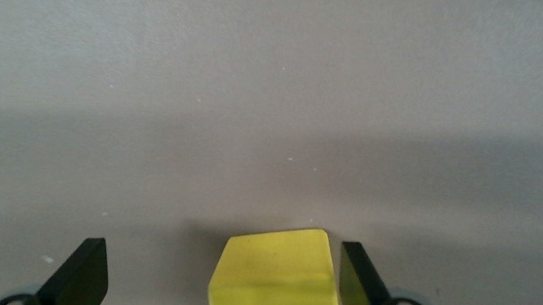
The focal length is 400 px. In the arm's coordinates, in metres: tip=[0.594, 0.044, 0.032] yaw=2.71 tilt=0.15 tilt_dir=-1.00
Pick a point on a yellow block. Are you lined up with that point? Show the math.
Yellow block: at (278, 284)
Going straight down, the gripper lands at: (240, 223)
Error right in the image ≈ 0.022 m
Error up in the image ≈ -0.007 m
Image right, in the arm's axes = (cos(yaw), sin(yaw)) = (cos(2.71), sin(2.71)) = (-0.908, 0.418)
Image up, in the arm's axes = (-sin(yaw), cos(yaw)) = (-0.418, -0.908)
Move = error right × image right + error up × image up = 0.022 × (-0.908, 0.418) + (-0.007) × (-0.418, -0.908) = (-0.017, 0.016) m
Target = tip + move = (0.594, 0.044) + (-0.017, 0.016) = (0.577, 0.060) m
Distance to move = √((-0.017)² + 0.016²) = 0.023 m
Lined up (within 0.02 m)? 0.023 ≥ 0.02, so no
